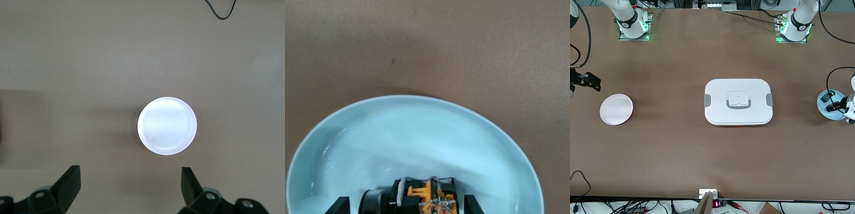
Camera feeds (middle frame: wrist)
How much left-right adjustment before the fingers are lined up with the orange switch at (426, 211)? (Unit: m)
right 0.014 meters
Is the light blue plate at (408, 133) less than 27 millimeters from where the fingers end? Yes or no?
no
